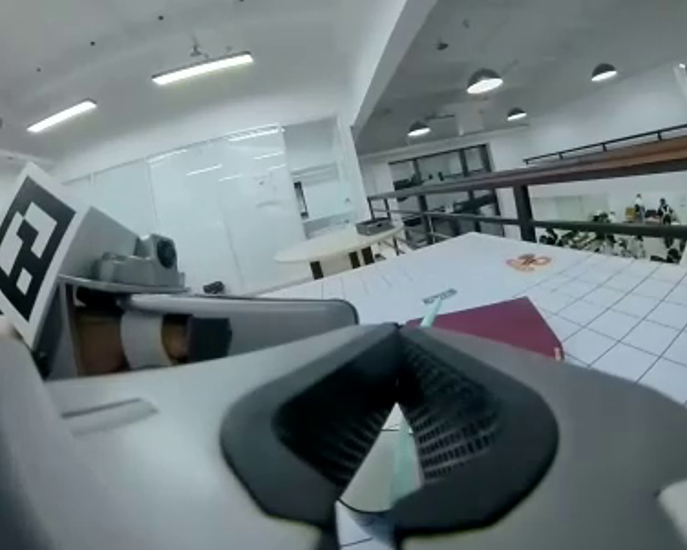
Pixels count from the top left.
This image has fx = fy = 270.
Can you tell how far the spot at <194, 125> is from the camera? Approx. 352.4 cm.
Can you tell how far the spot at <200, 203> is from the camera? Approx. 389.7 cm.
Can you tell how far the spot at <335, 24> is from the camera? Approx. 284.5 cm.
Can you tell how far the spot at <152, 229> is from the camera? Approx. 392.5 cm.
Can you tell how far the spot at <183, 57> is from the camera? Approx. 303.7 cm.
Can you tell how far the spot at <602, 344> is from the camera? Approx. 29.6 cm.
